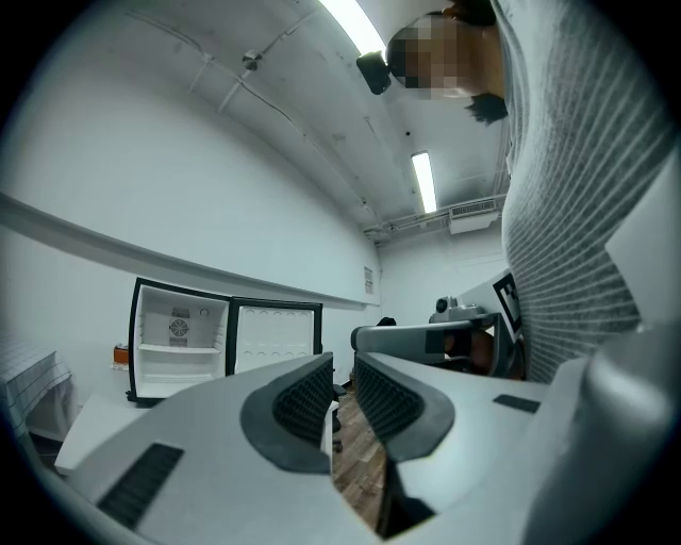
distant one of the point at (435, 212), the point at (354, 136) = point at (435, 212)
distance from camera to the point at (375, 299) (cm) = 365
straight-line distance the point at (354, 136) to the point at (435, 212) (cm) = 233
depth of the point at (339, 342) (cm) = 244
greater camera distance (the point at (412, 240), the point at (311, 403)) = point at (412, 240)
